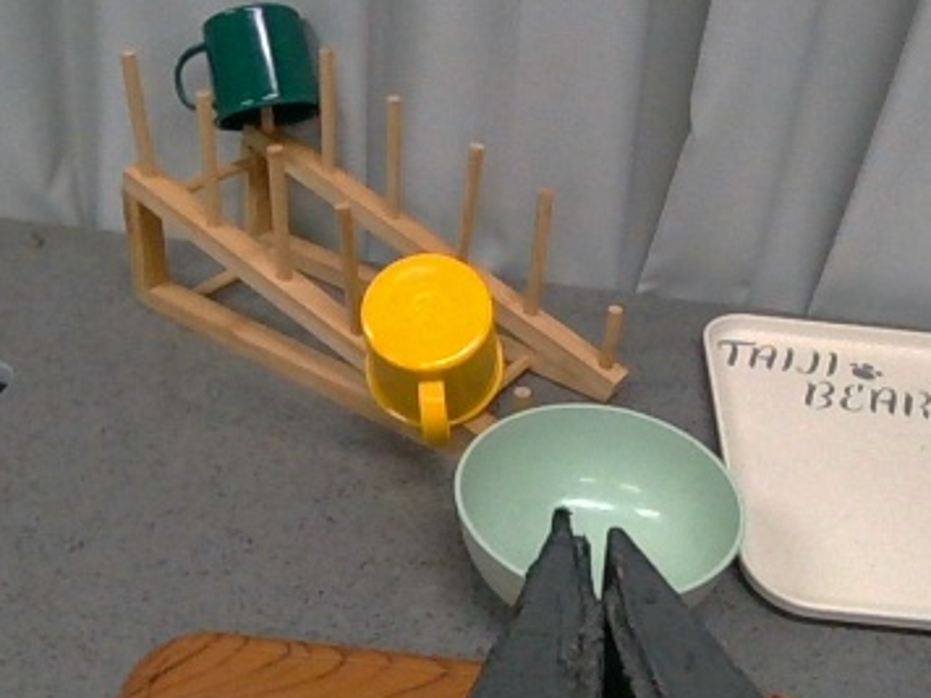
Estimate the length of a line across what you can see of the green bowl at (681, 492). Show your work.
Real span ≈ 13.4 cm
Edge pixels: (456, 503), (738, 503)
Apparent span = 738 - 456 = 282 px
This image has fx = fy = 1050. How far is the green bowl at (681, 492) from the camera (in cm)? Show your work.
Distance = focal length · real span / apparent span = 1050 · 13.4 / 282 = 49.9 cm
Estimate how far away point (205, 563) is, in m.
0.51
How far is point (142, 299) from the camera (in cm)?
71.0
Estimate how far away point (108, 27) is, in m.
0.71
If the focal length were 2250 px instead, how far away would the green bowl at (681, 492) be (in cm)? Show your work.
Distance = focal length · real span / apparent span = 2250 · 13.4 / 282 = 106.9 cm
